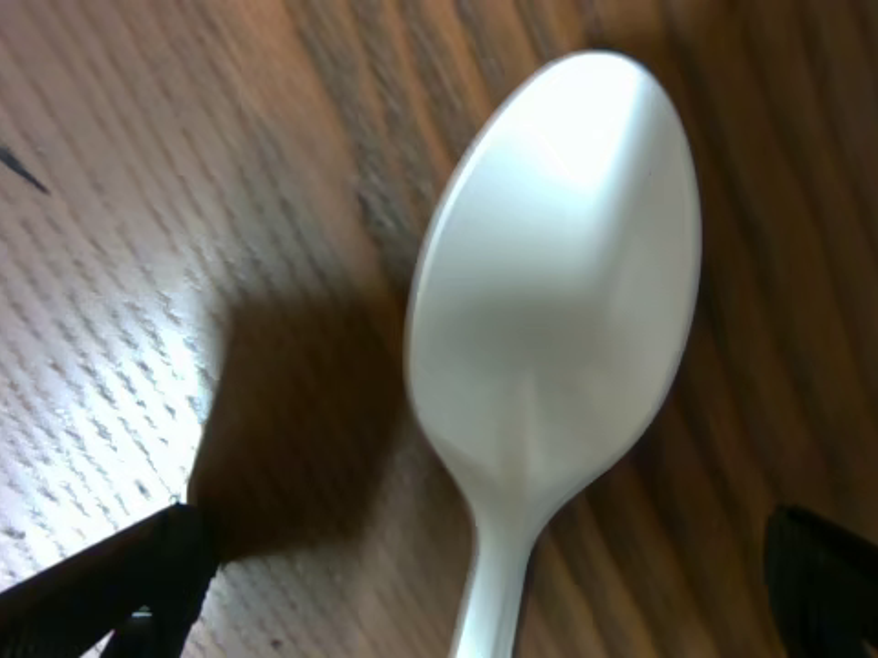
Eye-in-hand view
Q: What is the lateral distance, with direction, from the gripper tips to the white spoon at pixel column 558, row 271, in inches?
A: right by 0.5 inches
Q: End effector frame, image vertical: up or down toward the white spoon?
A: up
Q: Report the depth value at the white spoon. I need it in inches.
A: 3.5 inches
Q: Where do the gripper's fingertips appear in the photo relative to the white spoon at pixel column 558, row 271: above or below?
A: below
